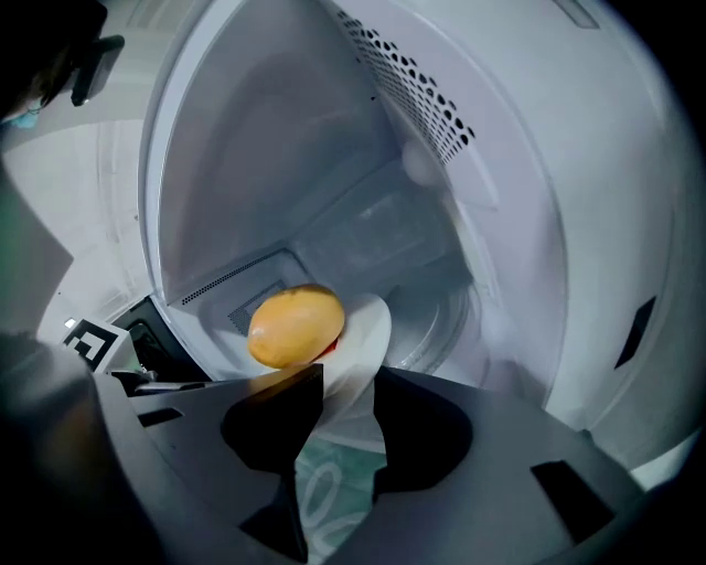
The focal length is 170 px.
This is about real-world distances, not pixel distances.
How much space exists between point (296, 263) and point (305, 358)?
0.241 metres

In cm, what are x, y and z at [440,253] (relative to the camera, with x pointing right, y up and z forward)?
(12.9, 4.2, 22.5)

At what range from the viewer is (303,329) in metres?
0.110

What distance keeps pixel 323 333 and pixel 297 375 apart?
0.038 metres

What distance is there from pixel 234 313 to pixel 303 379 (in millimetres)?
208

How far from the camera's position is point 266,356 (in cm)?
11.2

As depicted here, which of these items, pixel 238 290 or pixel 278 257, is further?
pixel 278 257

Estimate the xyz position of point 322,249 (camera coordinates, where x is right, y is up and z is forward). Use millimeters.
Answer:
(-56, 59, 302)

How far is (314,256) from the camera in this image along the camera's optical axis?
0.314 meters

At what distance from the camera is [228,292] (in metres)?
0.216

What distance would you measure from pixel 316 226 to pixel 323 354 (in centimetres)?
23.0

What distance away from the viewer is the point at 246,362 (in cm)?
19.6

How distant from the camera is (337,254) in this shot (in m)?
0.296

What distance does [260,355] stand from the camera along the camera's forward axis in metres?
0.112

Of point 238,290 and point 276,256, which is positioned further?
point 276,256

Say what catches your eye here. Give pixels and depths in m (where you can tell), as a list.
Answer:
- food (296,324): 0.110 m
- round turntable (441,320)

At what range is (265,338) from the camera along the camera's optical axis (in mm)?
111
